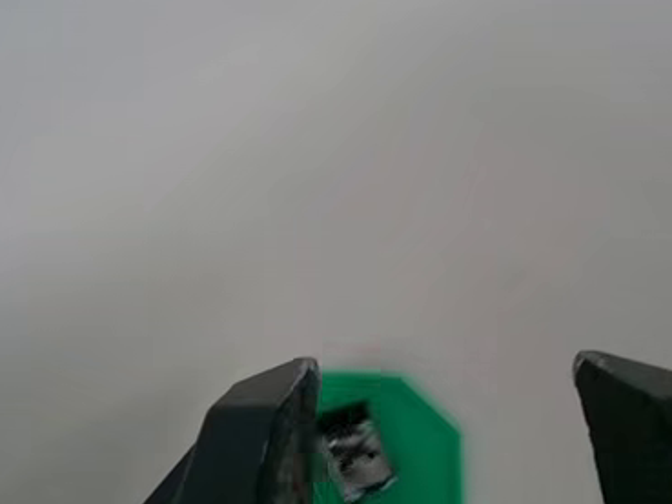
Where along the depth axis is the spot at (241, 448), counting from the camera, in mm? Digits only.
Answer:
68
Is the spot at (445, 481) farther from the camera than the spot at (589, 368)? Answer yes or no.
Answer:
yes
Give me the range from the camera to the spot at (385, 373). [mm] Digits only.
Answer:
159
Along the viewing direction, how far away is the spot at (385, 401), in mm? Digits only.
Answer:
155
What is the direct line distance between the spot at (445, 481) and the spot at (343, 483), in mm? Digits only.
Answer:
21
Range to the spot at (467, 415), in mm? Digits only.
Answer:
153
